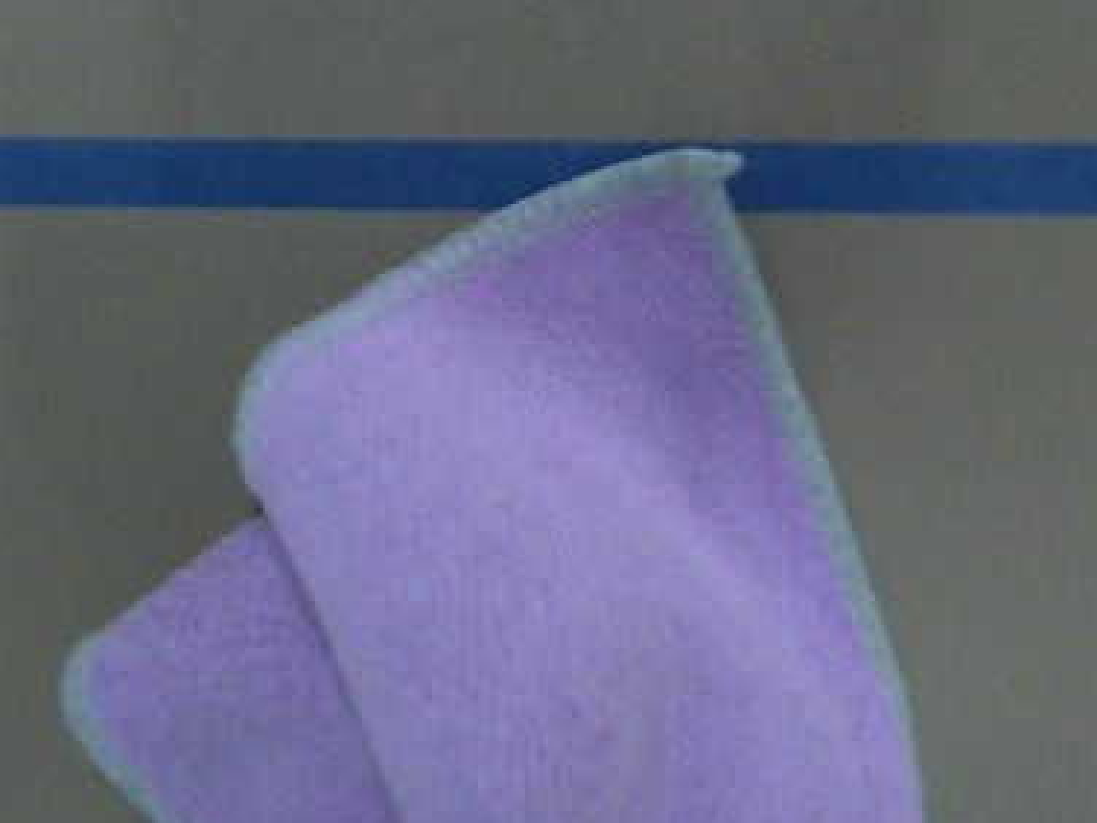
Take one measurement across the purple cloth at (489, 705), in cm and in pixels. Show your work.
True size ≈ 11.3 cm
Opposite edges: (153, 813), (867, 584)
Apparent size = sqrt((867 - 153)^2 + (813 - 584)^2) = 750 px
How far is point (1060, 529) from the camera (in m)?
0.200
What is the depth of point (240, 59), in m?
0.196
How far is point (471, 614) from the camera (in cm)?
18.4
